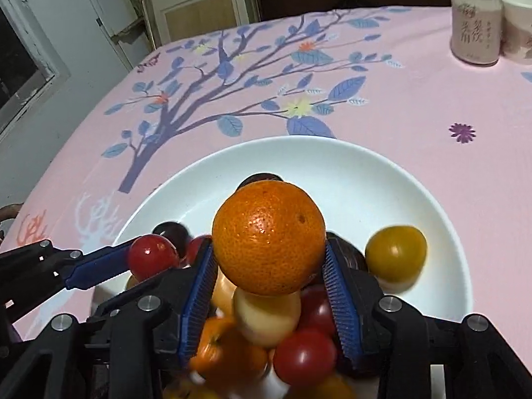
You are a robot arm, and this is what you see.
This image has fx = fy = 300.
(1) Ranked by vertical place in the image, with rank 1 nearest the top edge, which of the orange at x=267, y=230 or the red tomato at x=305, y=357 has the higher-numbered rank?
A) the red tomato
B) the orange
Solution: A) the red tomato
(2) In top-left-origin pixel coordinates, would checking whether the y of the red tomato at x=305, y=357 is below the y of the orange at x=267, y=230 numerically return true?
A) yes
B) no
Solution: B) no
